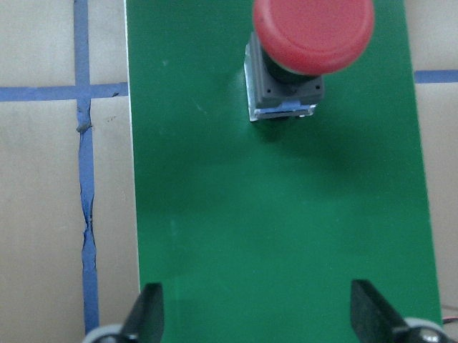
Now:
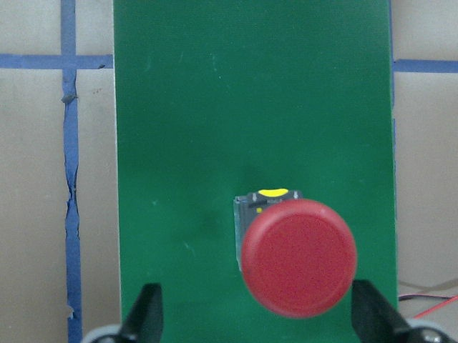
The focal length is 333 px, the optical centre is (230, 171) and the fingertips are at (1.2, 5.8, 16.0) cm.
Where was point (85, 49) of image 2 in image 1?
[99, 78]
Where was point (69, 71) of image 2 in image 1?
[83, 100]
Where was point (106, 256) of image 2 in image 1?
[125, 289]
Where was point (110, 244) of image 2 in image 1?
[129, 275]
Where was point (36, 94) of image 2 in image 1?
[51, 125]
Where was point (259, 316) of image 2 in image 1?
out of view
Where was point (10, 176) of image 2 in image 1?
[26, 208]
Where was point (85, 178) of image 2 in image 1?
[101, 207]
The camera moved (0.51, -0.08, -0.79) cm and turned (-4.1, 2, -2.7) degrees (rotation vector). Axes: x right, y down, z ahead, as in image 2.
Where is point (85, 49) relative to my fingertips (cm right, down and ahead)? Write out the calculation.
Same point in image 1: (99, 78)
Lens distortion: small
Without the rotation = (99, 78) rotated by (4.1, -2, 2.7) degrees = (87, 44)
Disparity in y = 44 - 49 = -5 px, too small to triangulate
Depth by eye: about 23.9 cm
Right of the camera = (x - centre x) * depth / focal length = (85 - 230) * 23.9 / 333 = -10.4 cm
Down from the camera = (y - centre y) * depth / focal length = (49 - 171) * 23.9 / 333 = -8.8 cm
Offset = (right, down, depth) - fingertips = (-10.4, -8.8, 23.9) - (1.2, 5.8, 16.0) = (-11.6, -14.6, 7.9) cm
Between the fingers? no
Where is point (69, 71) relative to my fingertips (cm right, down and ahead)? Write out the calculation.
Same point in image 1: (83, 100)
Lens distortion: small
Without the rotation = (83, 100) rotated by (4.1, -2, 2.7) degrees = (70, 66)
Disparity in y = 66 - 71 = -5 px, too small to triangulate
Depth by eye: about 23.8 cm
Right of the camera = (x - centre x) * depth / focal length = (69 - 230) * 23.8 / 333 = -11.5 cm
Down from the camera = (y - centre y) * depth / focal length = (71 - 171) * 23.8 / 333 = -7.1 cm
Offset = (right, down, depth) - fingertips = (-11.5, -7.1, 23.8) - (1.2, 5.8, 16.0) = (-12.7, -12.9, 7.8) cm
Between the fingers? no
